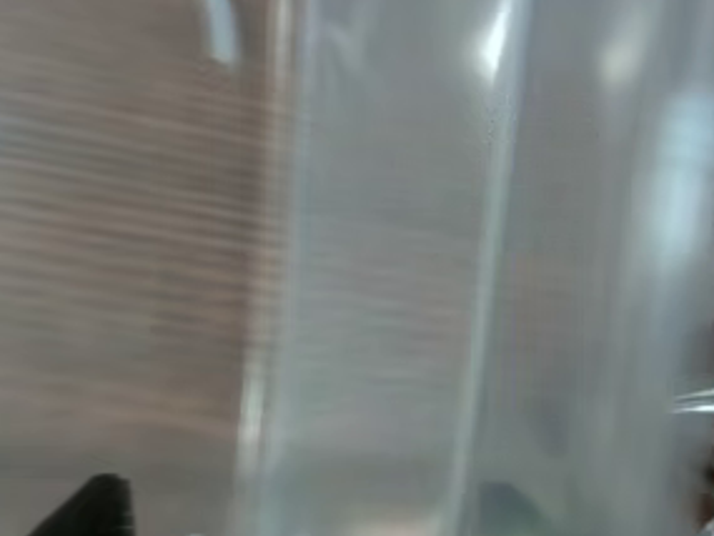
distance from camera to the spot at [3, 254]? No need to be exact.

roughly 135 mm

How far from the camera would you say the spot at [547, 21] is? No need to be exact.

roughly 143 mm

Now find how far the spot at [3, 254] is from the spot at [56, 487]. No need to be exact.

roughly 45 mm

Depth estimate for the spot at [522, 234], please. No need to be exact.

roughly 152 mm

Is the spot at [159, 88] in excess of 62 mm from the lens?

yes

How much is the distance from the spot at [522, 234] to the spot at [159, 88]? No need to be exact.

roughly 70 mm

